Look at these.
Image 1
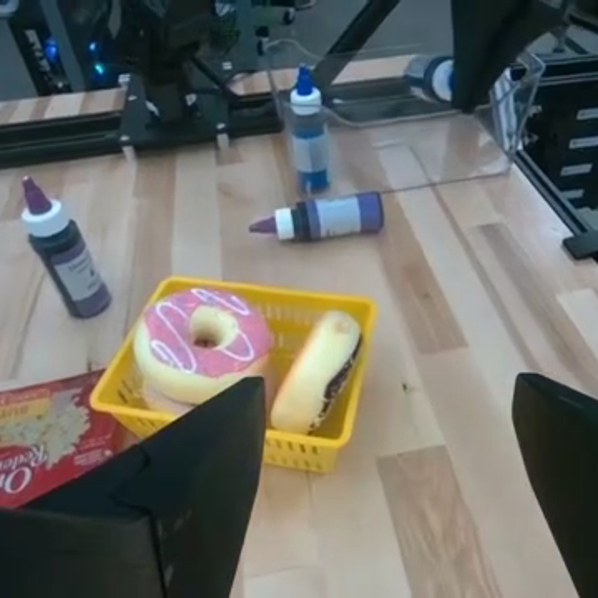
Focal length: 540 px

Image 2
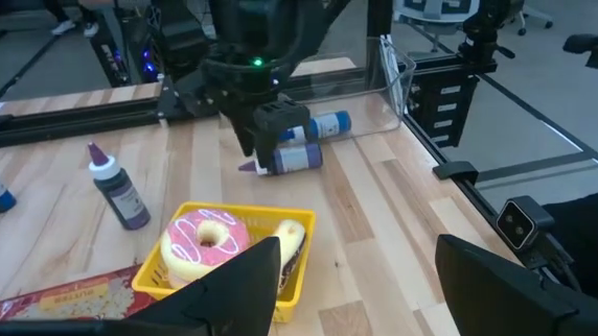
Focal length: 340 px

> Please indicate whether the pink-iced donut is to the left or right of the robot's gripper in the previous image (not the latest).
left
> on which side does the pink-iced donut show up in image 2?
left
